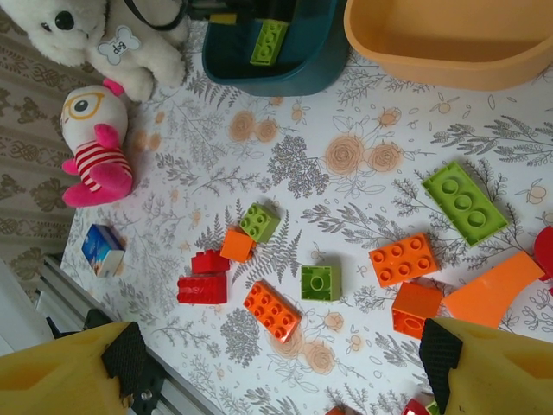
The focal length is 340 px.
(1) Distance check: which is closer to the gripper's fingertips, the red lego at (206, 263) or the green brick at (471, 212)?
Solution: The green brick.
(2) If the orange brick at (416, 304) were pushed to the red lego at (206, 263), would it move closer to the viewer or farther from the viewer?
Solution: Farther.
(3) Given that the orange brick at (416, 304) won't move, must the red lego at (206, 263) go left or right to reach it?
Solution: Right.
(4) quick one: does the orange lego at (268, 306) move right or left to get to the green brick at (471, 212)?
Solution: Right.
(5) Does 0.1 m of forward motion overshoot the orange lego at (268, 306), in terms of where the gripper's fingertips end up? True or false?
Solution: False.
